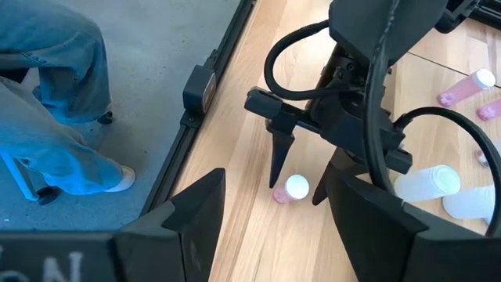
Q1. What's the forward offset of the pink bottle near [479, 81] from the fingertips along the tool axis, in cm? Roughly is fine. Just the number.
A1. 24

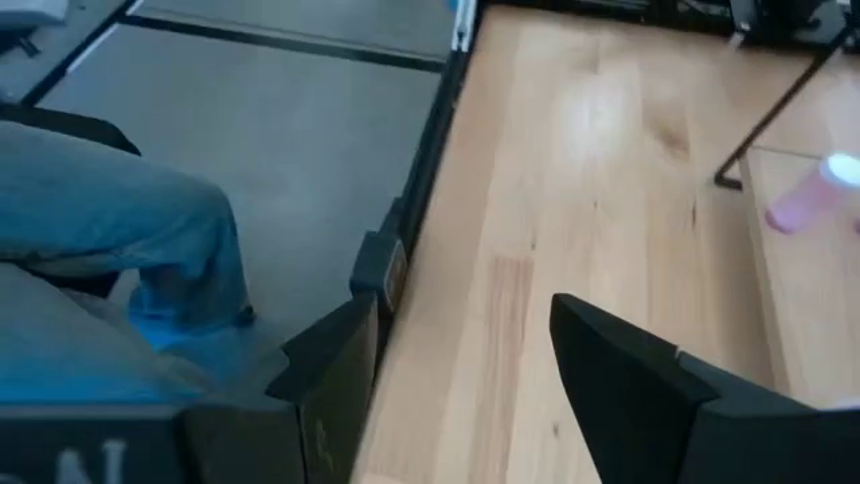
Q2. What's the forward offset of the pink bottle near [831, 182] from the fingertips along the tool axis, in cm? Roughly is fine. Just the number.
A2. 19

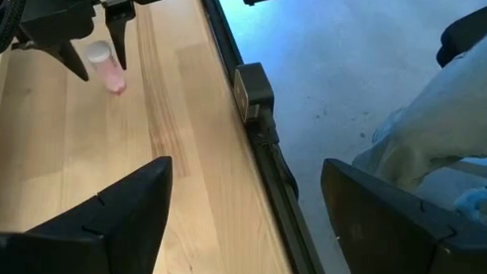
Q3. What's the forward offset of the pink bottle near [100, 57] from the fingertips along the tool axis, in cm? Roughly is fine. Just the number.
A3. 24

